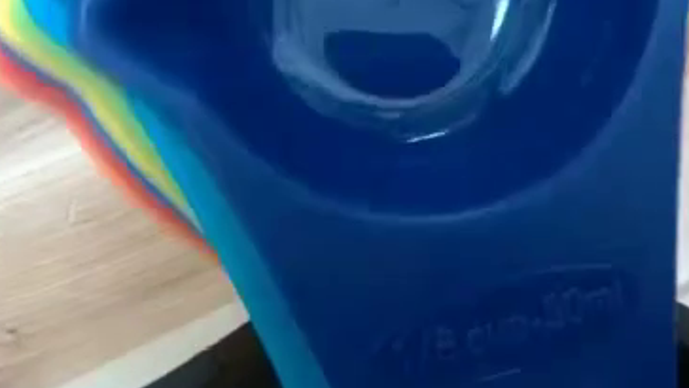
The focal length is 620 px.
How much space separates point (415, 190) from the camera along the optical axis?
6.7 cm

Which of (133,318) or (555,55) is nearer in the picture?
(555,55)

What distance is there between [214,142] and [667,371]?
5.7 centimetres

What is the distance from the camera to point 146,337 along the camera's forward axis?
0.423 ft

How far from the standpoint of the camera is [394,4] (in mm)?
80

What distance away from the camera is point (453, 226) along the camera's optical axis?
0.063 meters

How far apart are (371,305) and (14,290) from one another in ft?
0.302

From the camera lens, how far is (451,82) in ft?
0.260

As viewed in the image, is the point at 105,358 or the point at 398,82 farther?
the point at 105,358

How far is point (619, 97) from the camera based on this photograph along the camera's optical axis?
0.064m

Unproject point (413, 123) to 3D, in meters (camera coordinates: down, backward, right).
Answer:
(-0.009, -0.075, 0.009)

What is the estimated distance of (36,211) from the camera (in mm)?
125

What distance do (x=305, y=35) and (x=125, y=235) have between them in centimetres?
6.7

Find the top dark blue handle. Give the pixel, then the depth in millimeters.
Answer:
[504,341], 66 millimeters

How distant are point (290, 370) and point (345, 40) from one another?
0.042 metres

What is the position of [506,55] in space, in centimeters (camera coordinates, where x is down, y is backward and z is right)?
(-1.8, -7.7, 2.1)

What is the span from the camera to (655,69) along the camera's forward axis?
6.4cm
